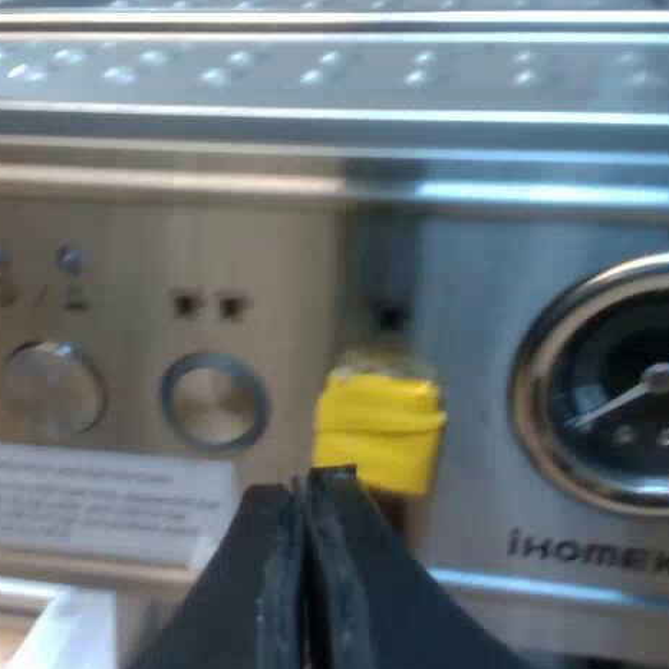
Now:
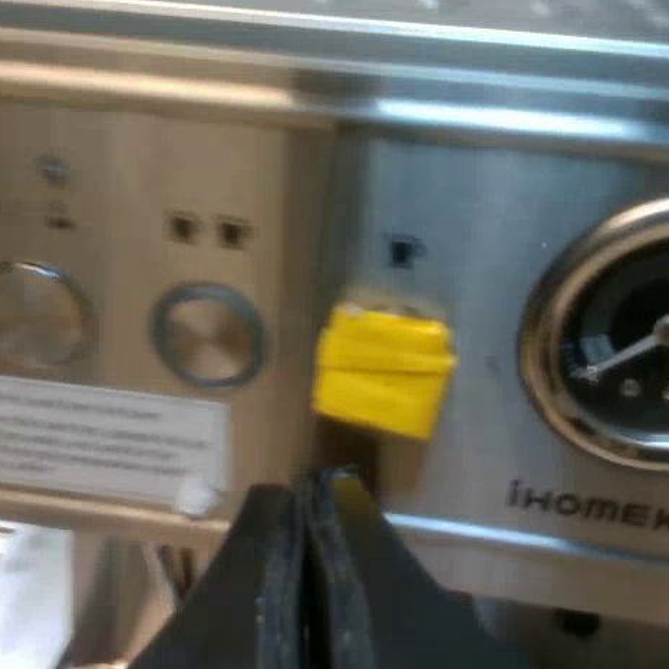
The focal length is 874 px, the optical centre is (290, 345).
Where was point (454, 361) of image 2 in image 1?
[446, 417]
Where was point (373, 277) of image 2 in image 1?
[365, 342]
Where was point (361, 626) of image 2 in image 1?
on the gripper
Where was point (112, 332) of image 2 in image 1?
[127, 402]
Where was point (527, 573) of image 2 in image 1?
[536, 619]
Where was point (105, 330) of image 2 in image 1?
[120, 401]
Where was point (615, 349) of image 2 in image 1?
[606, 398]
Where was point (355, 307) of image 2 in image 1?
[348, 371]
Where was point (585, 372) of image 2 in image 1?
[577, 421]
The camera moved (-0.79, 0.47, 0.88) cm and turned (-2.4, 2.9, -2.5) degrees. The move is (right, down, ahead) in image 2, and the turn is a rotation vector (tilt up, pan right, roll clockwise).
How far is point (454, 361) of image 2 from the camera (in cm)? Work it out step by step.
Match in image 1: (446, 417)
Lens distortion: small
With the camera's turn undone = (446, 417) rotated by (2.4, -2.9, 2.5) degrees = (398, 386)
Shift in x = 398 - 454 = -56 px
Pixels from centre = 398 - 290 = 108 px
Depth = (focal length * move right - pixels from centre * move ahead) / shift = (874 * (-0.79) - 108 * 0.88) / (-56) = (-690.46 - 95.04) / (-56) = -785.5 / (-56) = 14.0 cm
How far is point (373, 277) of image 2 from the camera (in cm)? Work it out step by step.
Match in image 1: (365, 342)
Lens distortion: small
With the camera's turn undone = (365, 342) rotated by (2.4, -2.9, 2.5) degrees = (322, 308)
Shift in x = 322 - 373 = -51 px
Pixels from centre = 322 - 290 = 32 px
Depth = (focal length * move right - pixels from centre * move ahead) / shift = (874 * (-0.79) - 32 * 0.88) / (-51) = (-690.46 - 28.16) / (-51) = -718.62 / (-51) = 14.1 cm
